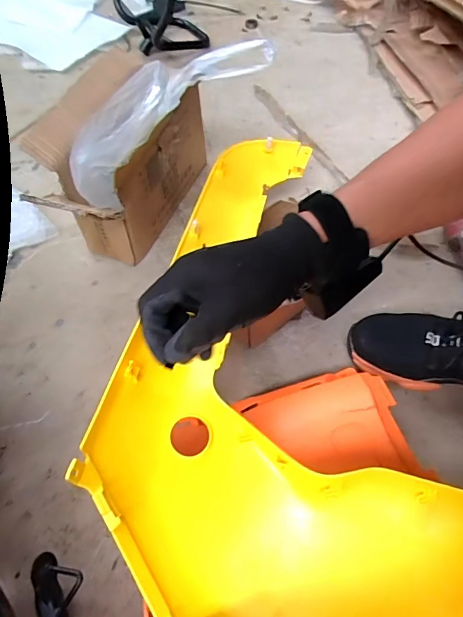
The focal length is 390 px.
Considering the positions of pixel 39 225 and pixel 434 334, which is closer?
pixel 434 334

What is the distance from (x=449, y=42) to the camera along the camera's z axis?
2.795ft

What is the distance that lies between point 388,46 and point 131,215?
0.826m

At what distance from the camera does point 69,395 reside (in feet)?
1.875

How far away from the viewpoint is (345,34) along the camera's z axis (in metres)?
1.041

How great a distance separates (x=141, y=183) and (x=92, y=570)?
1.657 feet

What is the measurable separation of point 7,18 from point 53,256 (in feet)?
3.166

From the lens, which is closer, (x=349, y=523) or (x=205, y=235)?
(x=349, y=523)

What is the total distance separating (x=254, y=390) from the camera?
55.8 cm

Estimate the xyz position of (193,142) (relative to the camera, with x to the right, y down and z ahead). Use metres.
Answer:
(-0.070, -0.306, 0.717)

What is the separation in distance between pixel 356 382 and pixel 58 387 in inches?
16.62

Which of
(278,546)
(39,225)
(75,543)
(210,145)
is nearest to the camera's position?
(278,546)

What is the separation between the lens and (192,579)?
0.343 meters

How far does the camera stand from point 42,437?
0.544 meters

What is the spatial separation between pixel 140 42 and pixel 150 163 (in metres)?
0.667

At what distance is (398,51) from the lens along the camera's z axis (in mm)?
928

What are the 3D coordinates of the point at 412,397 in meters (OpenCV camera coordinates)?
(0.252, 0.123, 0.543)

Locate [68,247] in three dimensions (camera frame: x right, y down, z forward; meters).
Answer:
(-0.297, -0.112, 0.710)

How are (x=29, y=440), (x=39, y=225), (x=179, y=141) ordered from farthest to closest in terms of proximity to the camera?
(x=39, y=225) → (x=179, y=141) → (x=29, y=440)

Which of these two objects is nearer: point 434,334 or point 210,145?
point 434,334

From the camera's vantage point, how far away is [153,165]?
0.597 m

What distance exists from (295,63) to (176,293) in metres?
0.928

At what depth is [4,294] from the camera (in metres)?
0.671
